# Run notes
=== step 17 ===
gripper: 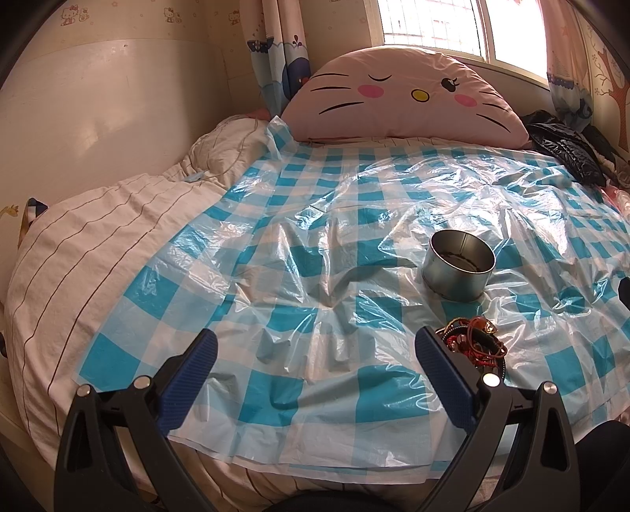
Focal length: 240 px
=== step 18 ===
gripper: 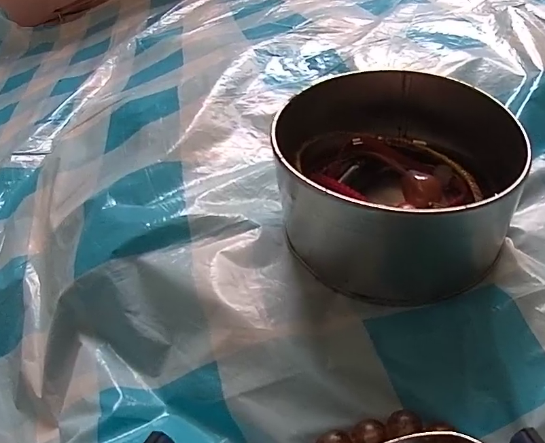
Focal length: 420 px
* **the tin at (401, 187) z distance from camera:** 17.4 centimetres
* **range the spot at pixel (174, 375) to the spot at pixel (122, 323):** 3.4 centimetres
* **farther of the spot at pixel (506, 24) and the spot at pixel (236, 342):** The spot at pixel (506, 24)
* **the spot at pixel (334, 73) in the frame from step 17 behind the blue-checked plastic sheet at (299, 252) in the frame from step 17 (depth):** 36.8 centimetres
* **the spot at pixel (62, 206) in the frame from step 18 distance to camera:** 22.4 centimetres
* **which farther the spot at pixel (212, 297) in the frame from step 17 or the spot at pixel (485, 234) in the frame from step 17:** The spot at pixel (485, 234) in the frame from step 17
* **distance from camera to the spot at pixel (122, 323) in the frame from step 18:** 16.1 centimetres
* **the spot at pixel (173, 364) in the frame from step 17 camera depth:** 7.5 centimetres
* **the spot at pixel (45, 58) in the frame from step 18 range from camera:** 54.4 centimetres
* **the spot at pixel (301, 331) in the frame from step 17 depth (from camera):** 25.9 centimetres
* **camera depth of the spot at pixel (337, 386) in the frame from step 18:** 12.6 centimetres
